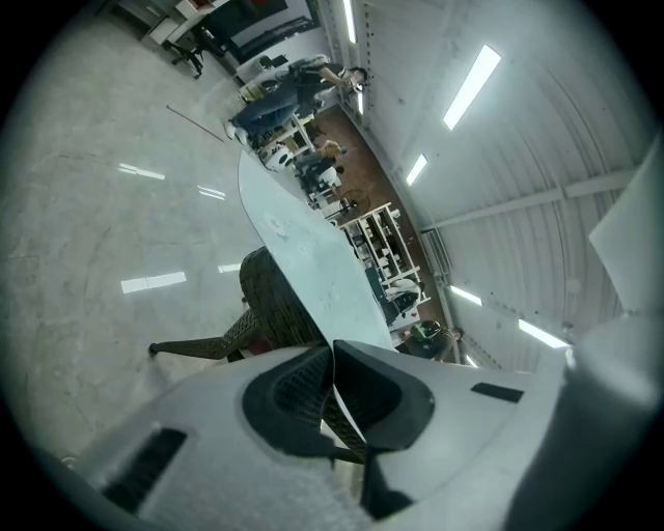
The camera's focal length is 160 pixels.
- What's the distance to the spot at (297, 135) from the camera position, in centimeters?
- About 268.8 cm.
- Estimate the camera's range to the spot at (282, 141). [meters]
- It's 2.060 m away.
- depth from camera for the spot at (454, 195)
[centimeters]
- Roughly 247.7 cm.
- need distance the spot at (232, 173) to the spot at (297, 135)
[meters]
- Estimated: 2.361 m.
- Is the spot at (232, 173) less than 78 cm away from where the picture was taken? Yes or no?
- No.
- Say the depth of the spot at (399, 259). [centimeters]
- It's 450.7 cm away.
